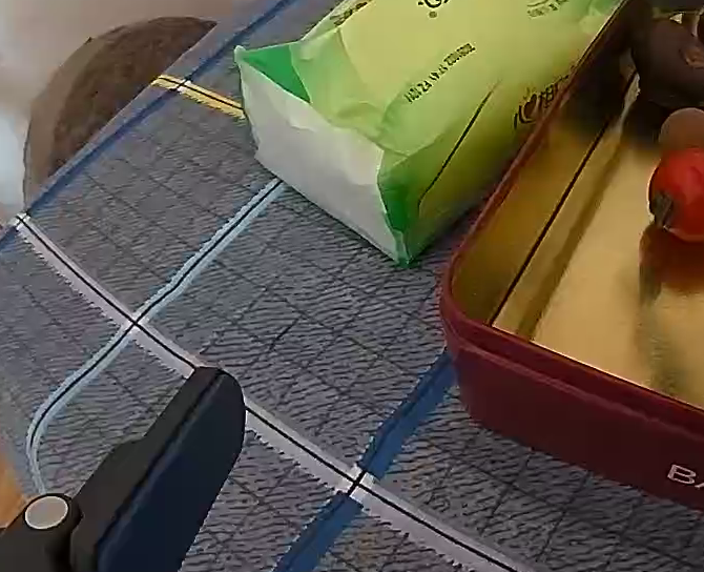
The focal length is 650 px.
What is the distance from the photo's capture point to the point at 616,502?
0.155m

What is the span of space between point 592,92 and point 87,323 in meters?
0.205

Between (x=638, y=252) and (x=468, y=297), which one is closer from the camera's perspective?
(x=468, y=297)

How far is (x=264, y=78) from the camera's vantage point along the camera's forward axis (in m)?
0.220

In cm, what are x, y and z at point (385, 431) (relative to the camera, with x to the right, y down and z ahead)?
(0.8, 4.2, 18.5)

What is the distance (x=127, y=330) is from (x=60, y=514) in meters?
0.161

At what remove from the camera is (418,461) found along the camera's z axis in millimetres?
177

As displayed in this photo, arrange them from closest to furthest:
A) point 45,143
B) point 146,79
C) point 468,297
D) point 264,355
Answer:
point 468,297, point 264,355, point 45,143, point 146,79

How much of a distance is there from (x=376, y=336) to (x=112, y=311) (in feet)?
0.348

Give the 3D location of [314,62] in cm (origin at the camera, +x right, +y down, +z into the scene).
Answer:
(-1.4, -7.1, 20.1)

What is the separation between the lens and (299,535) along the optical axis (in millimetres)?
173

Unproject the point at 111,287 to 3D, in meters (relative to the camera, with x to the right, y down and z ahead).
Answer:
(-0.097, 0.003, 0.248)

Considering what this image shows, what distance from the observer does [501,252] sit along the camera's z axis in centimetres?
17.7

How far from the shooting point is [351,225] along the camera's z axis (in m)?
0.226

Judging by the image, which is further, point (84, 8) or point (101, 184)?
point (84, 8)

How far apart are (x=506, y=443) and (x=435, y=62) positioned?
117 mm

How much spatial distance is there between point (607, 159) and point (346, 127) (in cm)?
10.4

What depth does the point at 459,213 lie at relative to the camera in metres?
0.210

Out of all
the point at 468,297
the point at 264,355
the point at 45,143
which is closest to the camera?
the point at 468,297

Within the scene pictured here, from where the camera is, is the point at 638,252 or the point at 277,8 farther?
the point at 277,8

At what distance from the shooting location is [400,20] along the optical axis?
0.199m

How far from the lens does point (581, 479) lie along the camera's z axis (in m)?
0.161

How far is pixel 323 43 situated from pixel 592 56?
0.089 m
